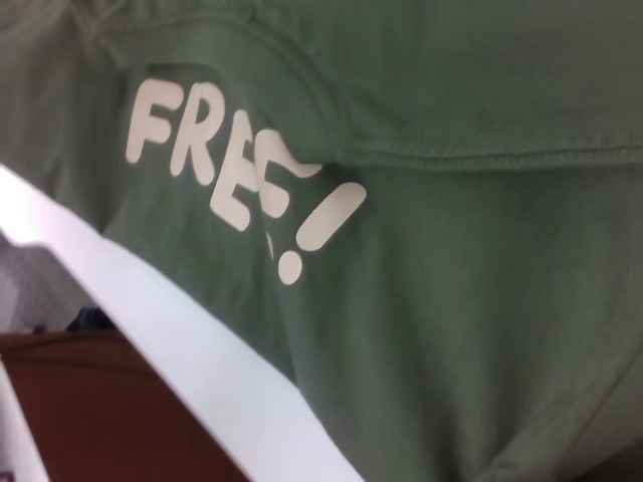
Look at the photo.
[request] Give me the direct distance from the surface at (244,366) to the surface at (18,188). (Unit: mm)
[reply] 261 mm
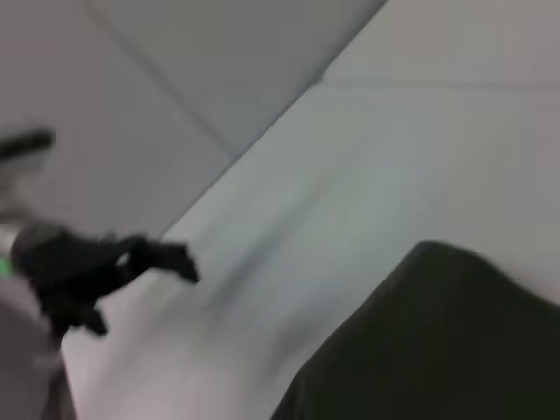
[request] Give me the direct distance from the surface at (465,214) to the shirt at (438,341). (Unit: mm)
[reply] 157 mm
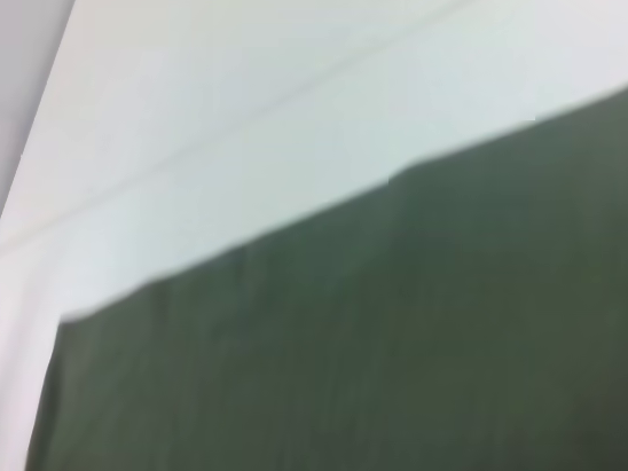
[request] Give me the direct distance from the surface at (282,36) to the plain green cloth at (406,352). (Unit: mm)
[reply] 315 mm
